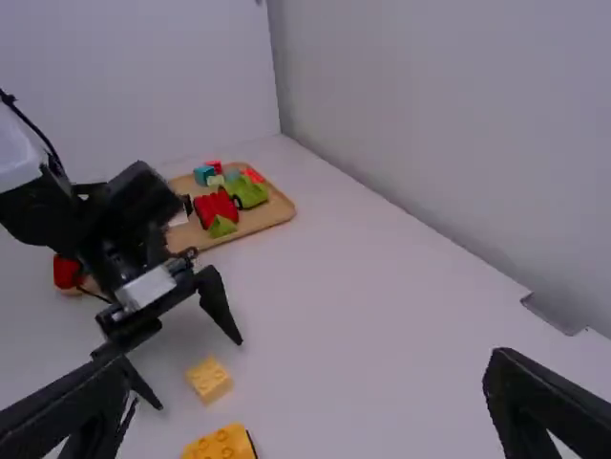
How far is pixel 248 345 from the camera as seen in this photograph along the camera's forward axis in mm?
424

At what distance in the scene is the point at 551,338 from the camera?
1.339 ft

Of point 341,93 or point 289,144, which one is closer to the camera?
point 341,93

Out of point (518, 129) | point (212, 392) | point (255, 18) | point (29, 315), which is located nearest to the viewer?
point (212, 392)

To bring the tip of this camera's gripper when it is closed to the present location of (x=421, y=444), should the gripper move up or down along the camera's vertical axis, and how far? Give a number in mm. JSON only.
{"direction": "down", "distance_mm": 148}

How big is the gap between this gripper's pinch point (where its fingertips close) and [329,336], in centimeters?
34.3

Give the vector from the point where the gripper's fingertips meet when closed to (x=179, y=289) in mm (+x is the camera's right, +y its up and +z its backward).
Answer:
(-128, -20, -278)

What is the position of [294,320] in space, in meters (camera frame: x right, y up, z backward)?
(-0.015, -0.104, -0.450)

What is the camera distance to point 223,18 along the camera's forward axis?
79.8cm

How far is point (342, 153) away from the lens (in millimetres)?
798

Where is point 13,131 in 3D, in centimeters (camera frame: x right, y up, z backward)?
(-23.9, 8.4, -30.3)

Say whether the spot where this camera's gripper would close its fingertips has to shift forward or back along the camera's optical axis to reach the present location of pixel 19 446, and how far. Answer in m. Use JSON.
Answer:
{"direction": "back", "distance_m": 0.034}

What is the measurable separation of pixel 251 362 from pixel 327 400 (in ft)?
0.305

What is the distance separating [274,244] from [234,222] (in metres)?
0.087

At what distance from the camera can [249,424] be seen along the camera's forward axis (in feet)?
1.141

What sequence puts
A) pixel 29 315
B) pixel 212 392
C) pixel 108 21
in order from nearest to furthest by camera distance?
pixel 212 392 < pixel 29 315 < pixel 108 21

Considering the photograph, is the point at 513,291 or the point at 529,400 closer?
the point at 529,400

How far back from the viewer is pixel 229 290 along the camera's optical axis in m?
0.502

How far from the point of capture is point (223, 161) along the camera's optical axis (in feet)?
2.830

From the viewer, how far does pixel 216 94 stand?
0.864 metres

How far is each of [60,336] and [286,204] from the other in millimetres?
386

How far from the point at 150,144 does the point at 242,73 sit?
0.887ft

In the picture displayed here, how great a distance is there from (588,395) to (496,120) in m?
0.470

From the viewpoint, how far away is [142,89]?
784 mm

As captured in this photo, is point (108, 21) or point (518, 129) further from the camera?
point (108, 21)

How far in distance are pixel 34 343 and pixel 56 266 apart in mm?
123

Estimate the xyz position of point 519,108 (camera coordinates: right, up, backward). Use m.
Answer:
(0.249, 0.146, -0.434)
